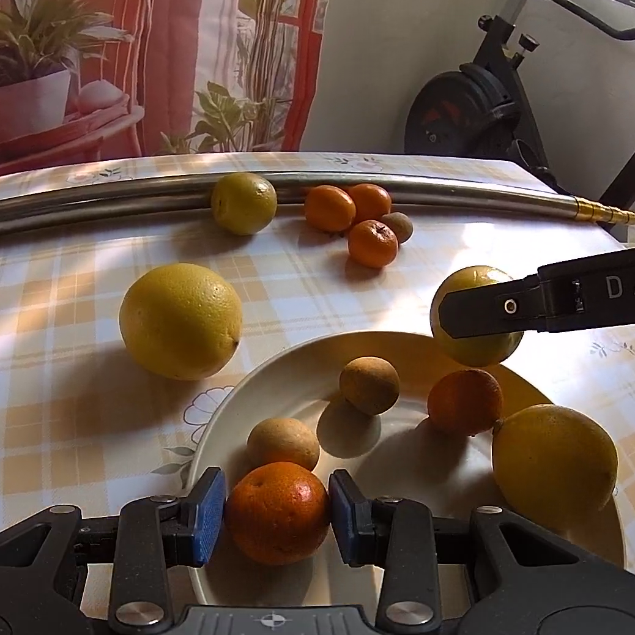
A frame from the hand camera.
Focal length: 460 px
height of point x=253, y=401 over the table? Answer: 2.1 centimeters
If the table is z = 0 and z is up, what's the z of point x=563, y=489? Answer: 4.0 centimeters
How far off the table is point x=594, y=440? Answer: 5.6 centimeters
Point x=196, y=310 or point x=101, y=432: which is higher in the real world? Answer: point x=196, y=310
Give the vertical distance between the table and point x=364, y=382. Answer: 2.7 centimeters
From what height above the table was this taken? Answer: 17.6 centimeters
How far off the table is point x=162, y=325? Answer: 4.1 centimeters
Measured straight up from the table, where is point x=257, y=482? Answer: 5.3 centimeters
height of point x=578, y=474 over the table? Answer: 4.8 centimeters
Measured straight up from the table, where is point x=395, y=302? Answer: 0.0 centimeters
